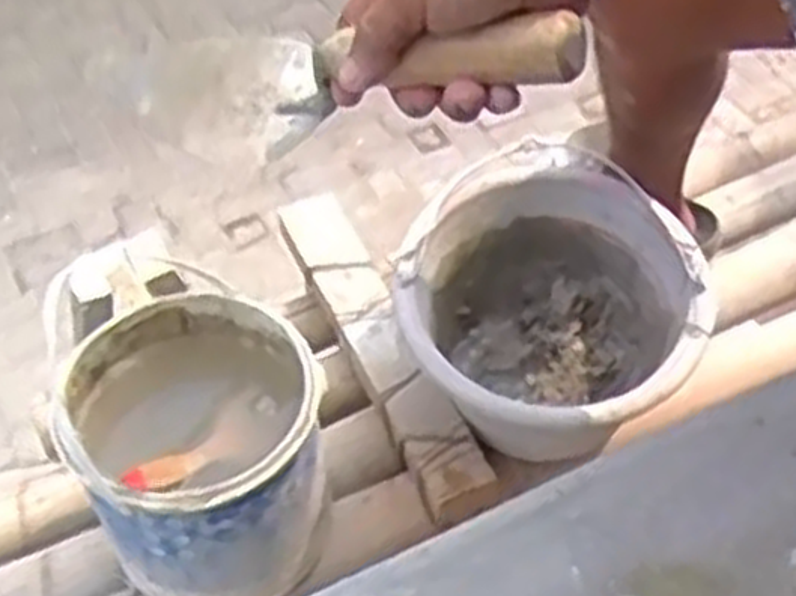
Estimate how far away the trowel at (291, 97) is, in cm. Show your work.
Opposite edges: (139, 106), (586, 70)
Actual size ~ 21.7 cm
Size in pixels = sqrt((586 - 139)**2 + (106 - 70)**2) = 448 px
Focal length ~ 1200 px
Depth = focal length * actual size / size in pixels = 1200 * 21.7 / 448 = 58.1 cm
